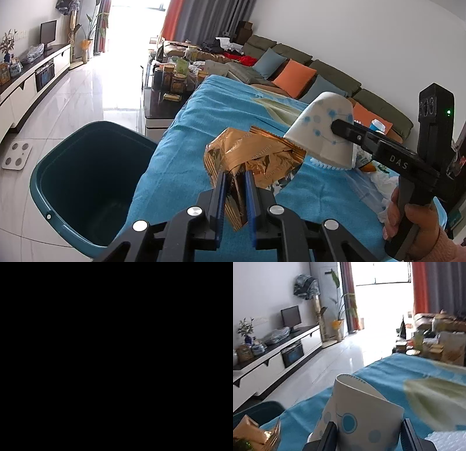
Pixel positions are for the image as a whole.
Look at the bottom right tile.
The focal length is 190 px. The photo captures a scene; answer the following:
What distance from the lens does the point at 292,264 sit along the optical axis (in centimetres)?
254.0

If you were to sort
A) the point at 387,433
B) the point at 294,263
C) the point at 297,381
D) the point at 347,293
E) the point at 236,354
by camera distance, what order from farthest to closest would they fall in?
the point at 347,293
the point at 294,263
the point at 297,381
the point at 236,354
the point at 387,433

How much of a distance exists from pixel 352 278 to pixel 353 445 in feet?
11.174

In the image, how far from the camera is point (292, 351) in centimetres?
210.1

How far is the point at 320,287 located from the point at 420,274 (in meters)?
1.661

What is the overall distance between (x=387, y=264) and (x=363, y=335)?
145.6 centimetres

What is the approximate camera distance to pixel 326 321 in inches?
120.83

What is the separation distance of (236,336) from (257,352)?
0.959 ft

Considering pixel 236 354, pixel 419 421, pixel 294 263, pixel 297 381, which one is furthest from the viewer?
pixel 294 263

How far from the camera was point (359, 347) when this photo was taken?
2.708 m

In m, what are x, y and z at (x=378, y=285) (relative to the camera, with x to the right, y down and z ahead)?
(0.538, -1.392, 3.441)

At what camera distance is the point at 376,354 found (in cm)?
239.1

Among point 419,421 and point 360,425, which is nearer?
point 360,425

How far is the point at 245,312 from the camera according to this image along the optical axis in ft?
5.825

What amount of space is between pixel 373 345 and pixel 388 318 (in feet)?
3.822

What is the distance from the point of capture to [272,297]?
219.4cm

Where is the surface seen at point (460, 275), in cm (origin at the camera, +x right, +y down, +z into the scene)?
(181.1, -145.1, 257.8)

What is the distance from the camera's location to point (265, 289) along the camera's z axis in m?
2.052

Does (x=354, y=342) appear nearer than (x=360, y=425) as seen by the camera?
No

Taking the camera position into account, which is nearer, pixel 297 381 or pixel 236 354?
pixel 236 354

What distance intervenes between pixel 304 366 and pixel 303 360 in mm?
106

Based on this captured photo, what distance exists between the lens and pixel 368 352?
8.057 ft

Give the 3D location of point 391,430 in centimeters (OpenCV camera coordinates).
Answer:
(2.4, 4.2, 10.0)
